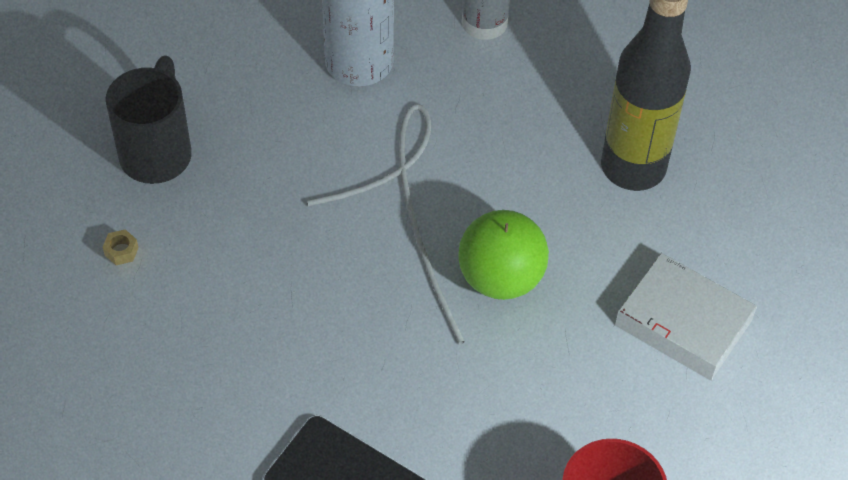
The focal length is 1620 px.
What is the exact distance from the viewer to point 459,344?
1356 millimetres

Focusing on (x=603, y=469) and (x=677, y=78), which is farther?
(x=677, y=78)

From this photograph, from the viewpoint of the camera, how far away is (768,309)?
138.2 centimetres

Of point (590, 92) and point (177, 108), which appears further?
point (590, 92)

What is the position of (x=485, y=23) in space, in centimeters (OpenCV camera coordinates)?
(5.8, -20.4, 152.7)

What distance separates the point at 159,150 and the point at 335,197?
0.520ft

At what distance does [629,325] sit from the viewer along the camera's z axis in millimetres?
1356

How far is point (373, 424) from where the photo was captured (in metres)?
1.314

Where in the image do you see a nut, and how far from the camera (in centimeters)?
(117, 240), 140.2 centimeters

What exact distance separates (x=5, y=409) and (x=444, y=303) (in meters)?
0.371

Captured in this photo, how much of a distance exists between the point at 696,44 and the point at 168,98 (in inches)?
19.78

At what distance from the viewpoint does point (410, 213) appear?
1425 mm

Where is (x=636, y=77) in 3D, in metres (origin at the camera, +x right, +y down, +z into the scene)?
(0.175, -0.134, 1.334)

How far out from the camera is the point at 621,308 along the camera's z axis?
4.430ft

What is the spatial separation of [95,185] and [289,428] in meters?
0.302

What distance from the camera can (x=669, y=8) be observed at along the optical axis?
1273mm

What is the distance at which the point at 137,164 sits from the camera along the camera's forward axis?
142.3 centimetres

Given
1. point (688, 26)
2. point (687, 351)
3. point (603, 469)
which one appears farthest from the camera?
point (688, 26)
